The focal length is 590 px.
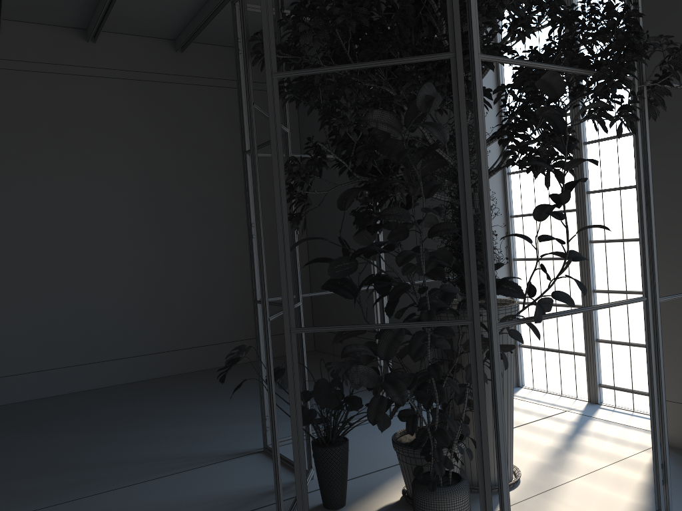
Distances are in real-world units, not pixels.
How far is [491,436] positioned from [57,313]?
5.42 meters

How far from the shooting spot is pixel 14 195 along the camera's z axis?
6684 mm

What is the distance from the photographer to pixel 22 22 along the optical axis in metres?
6.76

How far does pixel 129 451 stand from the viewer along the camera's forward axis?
468 centimetres

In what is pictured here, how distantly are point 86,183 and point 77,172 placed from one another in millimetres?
165

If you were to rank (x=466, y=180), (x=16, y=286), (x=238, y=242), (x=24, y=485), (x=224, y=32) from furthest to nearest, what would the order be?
(x=238, y=242) → (x=224, y=32) → (x=16, y=286) → (x=24, y=485) → (x=466, y=180)

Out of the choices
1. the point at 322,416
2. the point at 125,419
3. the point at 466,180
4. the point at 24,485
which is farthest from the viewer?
the point at 125,419

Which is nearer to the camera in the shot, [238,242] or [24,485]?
[24,485]

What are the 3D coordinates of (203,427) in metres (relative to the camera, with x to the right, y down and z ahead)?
(-1.21, 1.51, 5.19)

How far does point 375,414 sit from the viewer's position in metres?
2.65

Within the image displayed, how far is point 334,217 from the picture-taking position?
7.92 metres

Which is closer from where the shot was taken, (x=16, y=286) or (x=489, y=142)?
(x=489, y=142)

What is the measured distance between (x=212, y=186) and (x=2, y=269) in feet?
8.75

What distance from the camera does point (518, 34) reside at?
12.0 ft

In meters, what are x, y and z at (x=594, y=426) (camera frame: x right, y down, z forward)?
(1.93, 1.30, 4.49)

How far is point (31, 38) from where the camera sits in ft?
22.3

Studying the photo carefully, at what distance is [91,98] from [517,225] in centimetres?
518

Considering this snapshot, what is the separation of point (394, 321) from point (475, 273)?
456 cm

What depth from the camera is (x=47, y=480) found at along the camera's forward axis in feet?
13.7

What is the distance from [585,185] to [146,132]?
5232 mm

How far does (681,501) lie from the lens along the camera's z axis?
3199mm

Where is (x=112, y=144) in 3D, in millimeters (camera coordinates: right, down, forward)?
(-2799, -1361, 7247)

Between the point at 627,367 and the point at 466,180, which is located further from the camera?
the point at 627,367
